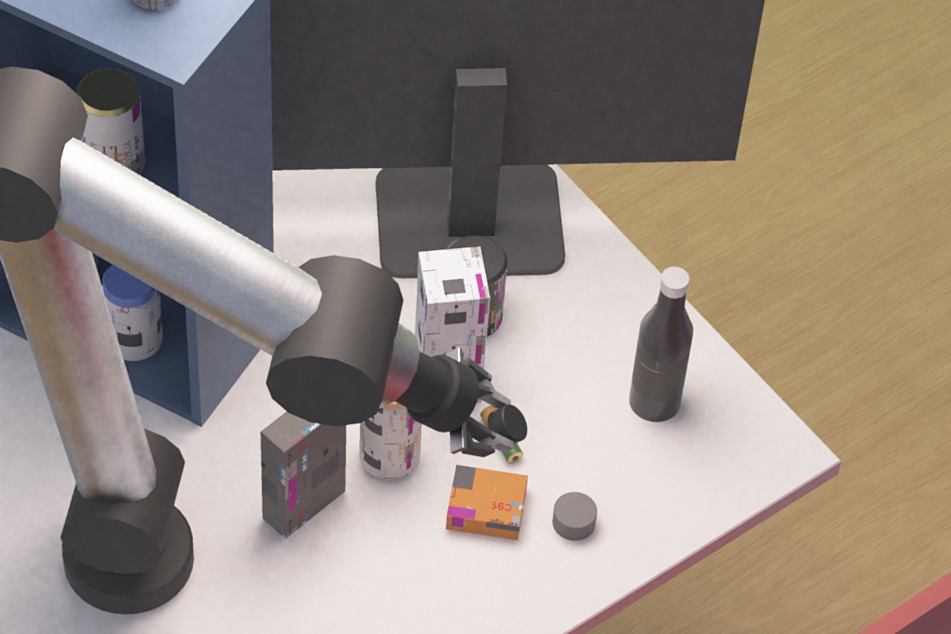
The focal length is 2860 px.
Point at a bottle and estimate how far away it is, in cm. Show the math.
Location: (663, 351)
Opposite edges: (637, 340), (690, 348)
Apparent size = √((690 − 637)² + (348 − 340)²) = 54 px
True size ≈ 5.9 cm
Depth = focal length × true size / apparent size = 2860 × 5.9 / 54 = 312.5 cm
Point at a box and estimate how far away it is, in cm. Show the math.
Location: (487, 502)
Opposite edges: (450, 496), (523, 508)
Apparent size = √((523 − 450)² + (508 − 496)²) = 74 px
True size ≈ 8.2 cm
Depth = focal length × true size / apparent size = 2860 × 8.2 / 74 = 316.9 cm
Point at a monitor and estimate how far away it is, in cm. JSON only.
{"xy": [501, 105], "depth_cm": 321.6}
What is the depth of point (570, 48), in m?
3.187
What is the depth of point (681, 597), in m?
4.201
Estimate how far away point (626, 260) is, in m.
3.403
